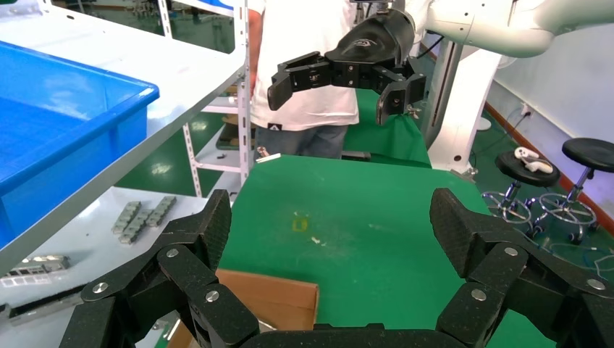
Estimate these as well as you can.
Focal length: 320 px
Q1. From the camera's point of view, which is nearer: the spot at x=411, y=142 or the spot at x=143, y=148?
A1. The spot at x=143, y=148

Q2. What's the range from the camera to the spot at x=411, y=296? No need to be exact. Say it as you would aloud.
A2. Fifty-four centimetres

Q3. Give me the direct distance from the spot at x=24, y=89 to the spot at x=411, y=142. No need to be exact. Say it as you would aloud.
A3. One hundred twenty-two centimetres

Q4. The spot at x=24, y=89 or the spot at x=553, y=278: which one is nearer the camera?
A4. The spot at x=553, y=278

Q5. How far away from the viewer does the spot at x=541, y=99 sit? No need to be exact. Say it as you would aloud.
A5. Two hundred seventy-five centimetres

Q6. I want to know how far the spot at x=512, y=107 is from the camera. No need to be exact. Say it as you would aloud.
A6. Three hundred twelve centimetres

